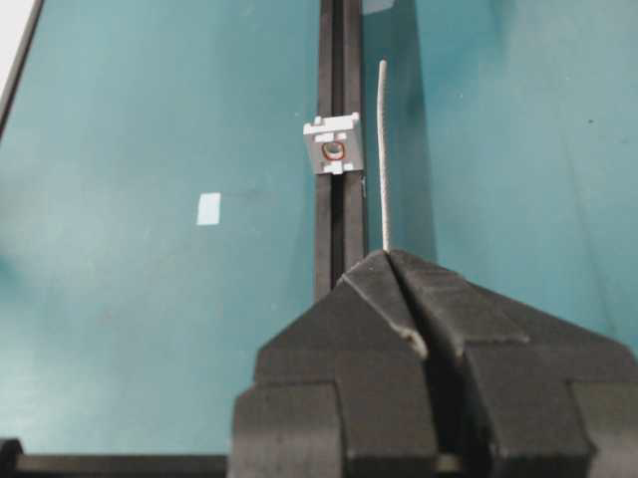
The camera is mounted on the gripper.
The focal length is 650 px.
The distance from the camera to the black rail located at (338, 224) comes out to 25.7 centimetres.
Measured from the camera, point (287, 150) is 32.1 centimetres away.
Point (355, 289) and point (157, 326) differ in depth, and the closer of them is point (355, 289).
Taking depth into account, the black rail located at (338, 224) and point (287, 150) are 7.8 centimetres apart.
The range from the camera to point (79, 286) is 30.5 centimetres.
